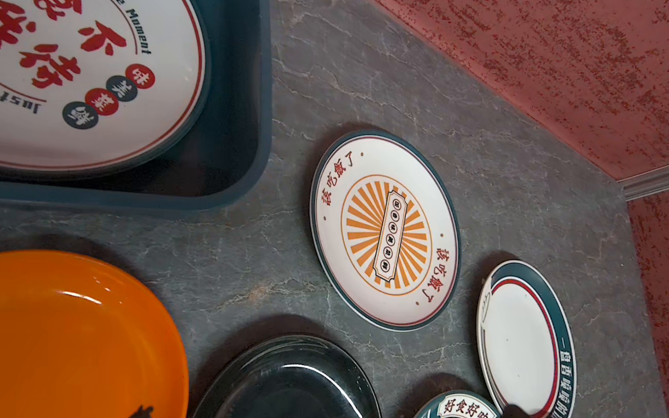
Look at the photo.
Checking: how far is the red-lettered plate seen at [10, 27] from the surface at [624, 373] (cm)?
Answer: approximately 78.0 cm
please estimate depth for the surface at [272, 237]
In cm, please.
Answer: approximately 27.9 cm
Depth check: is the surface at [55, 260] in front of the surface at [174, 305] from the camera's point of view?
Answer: yes
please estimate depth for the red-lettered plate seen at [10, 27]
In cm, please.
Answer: approximately 21.2 cm
